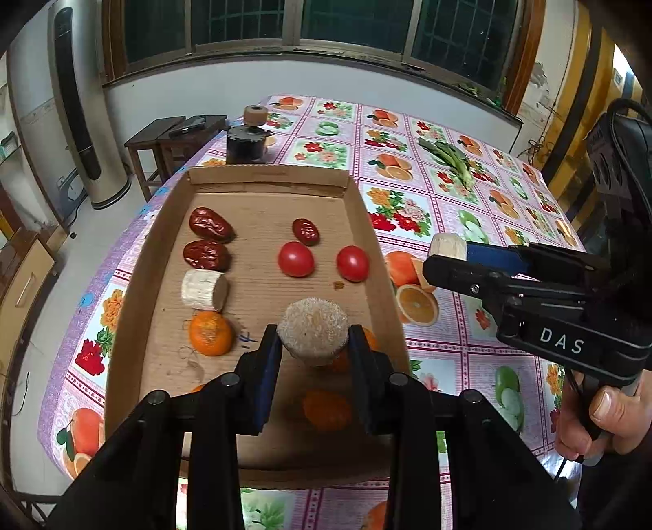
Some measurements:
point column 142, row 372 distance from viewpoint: 15.3 centimetres
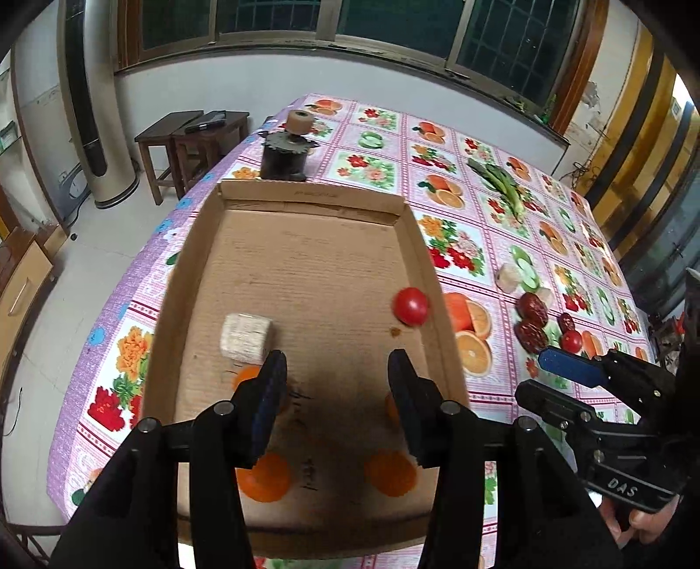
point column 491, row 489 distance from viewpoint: 14.7 centimetres
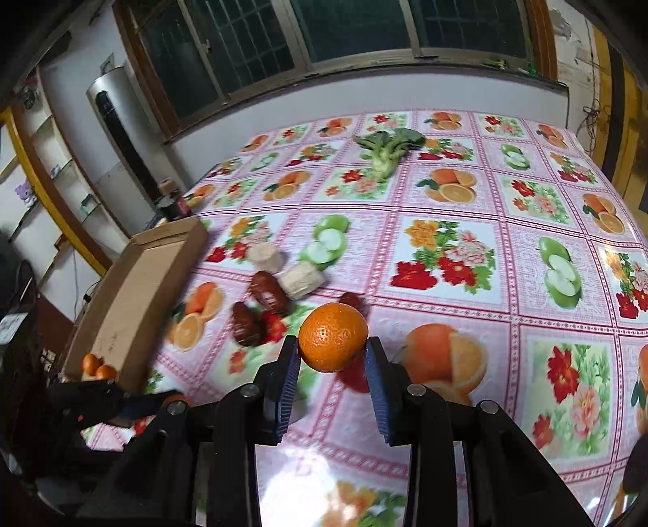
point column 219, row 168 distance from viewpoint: 55.2 centimetres
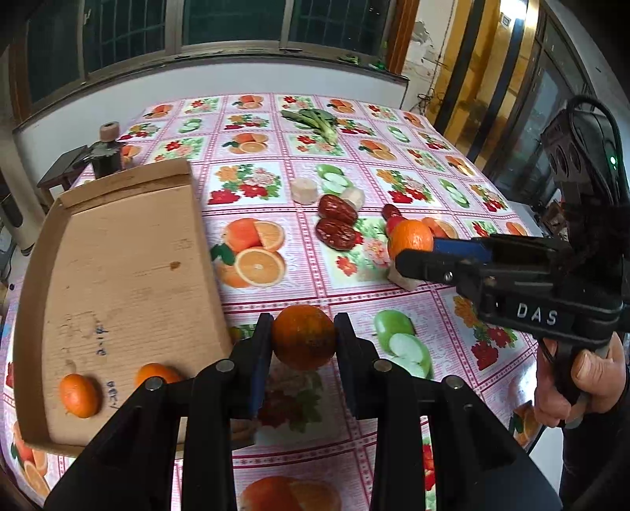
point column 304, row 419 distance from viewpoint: 14.2 centimetres
